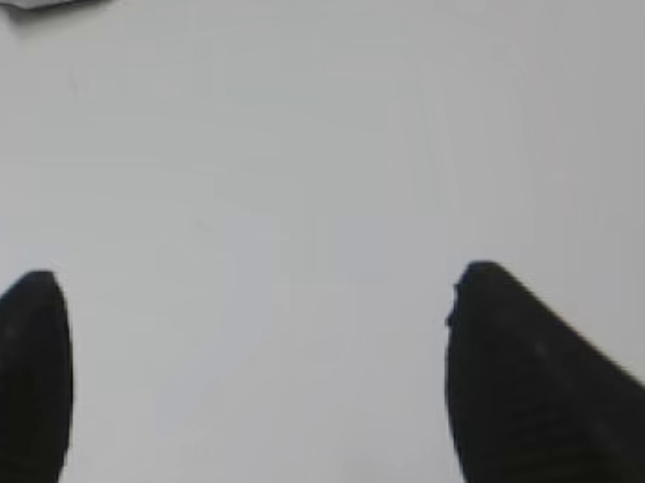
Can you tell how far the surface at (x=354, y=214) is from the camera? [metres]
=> Close to 0.393 metres.
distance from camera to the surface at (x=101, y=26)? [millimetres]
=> 441 millimetres or so.
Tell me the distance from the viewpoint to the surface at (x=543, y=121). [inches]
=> 17.0 inches or so.
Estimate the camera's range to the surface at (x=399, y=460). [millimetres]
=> It's about 339 millimetres away.
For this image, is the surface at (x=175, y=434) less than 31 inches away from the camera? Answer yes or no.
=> yes
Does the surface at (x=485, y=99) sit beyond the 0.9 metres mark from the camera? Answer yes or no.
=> no
